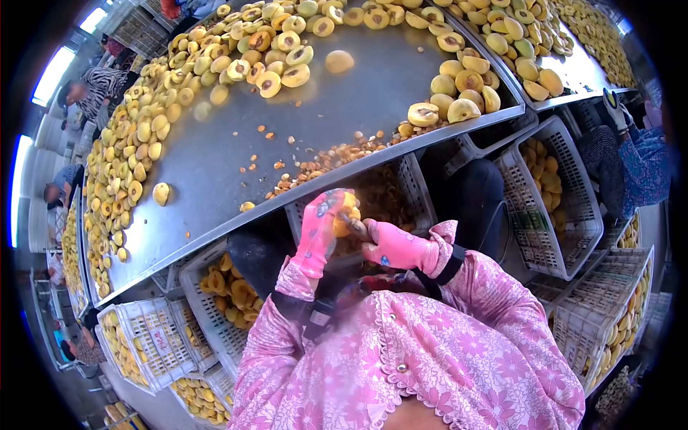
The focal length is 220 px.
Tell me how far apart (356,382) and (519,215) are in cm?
87.1

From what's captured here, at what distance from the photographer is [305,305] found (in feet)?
1.028

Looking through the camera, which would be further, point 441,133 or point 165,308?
point 165,308

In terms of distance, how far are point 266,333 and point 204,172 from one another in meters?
0.448

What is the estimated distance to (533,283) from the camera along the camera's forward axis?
0.728 metres

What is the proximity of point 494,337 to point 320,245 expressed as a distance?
26.8 centimetres

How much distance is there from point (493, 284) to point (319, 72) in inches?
23.95

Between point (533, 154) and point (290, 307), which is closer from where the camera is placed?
point (290, 307)

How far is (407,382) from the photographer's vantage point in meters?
0.169

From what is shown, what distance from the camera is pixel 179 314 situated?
660mm

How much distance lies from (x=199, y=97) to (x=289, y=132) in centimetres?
45.0

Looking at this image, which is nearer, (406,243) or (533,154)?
(406,243)

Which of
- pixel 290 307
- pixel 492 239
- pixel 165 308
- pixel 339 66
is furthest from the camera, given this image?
pixel 165 308

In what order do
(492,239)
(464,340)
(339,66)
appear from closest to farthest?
(464,340) < (492,239) < (339,66)

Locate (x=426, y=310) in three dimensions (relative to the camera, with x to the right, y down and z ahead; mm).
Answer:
(105, 126, 266)

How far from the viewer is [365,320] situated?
277 mm

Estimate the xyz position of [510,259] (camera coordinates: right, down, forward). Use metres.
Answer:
(0.729, 0.194, 0.786)

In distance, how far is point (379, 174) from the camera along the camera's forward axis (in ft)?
2.674

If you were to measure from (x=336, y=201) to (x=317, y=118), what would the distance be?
0.238 meters

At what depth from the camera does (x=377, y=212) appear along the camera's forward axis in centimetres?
74.1

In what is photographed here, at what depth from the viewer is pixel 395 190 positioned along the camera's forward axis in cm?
75.1

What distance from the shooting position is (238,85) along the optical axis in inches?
19.99

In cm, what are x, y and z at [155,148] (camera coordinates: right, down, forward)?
(-70.2, -25.0, 53.9)
